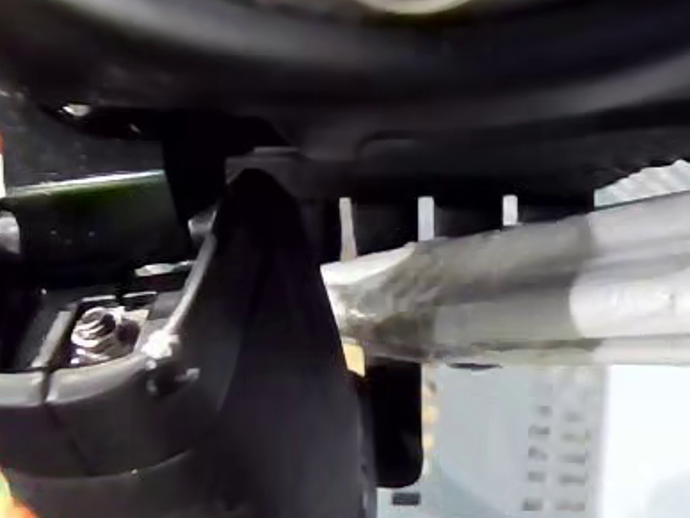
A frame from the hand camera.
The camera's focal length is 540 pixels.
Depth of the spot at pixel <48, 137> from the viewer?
6.4 cm.

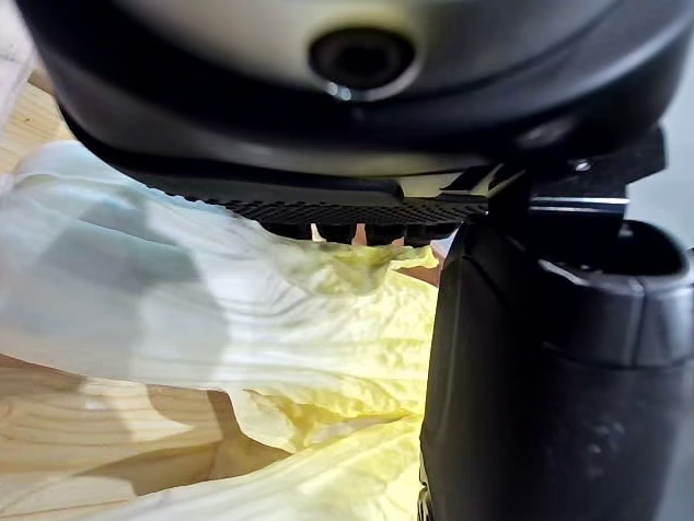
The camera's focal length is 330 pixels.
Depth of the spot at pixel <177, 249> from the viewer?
12.6 cm.

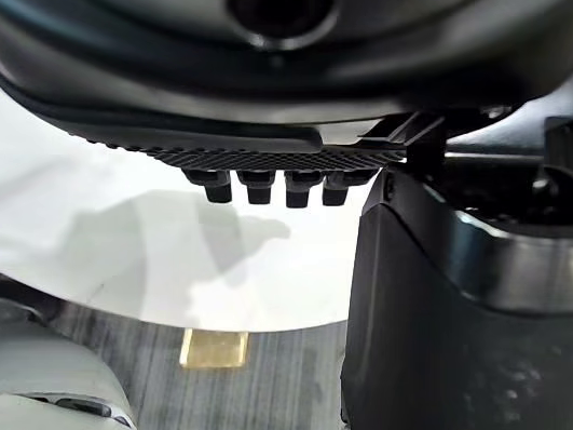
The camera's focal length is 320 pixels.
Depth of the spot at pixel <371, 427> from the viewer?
6.3 cm.

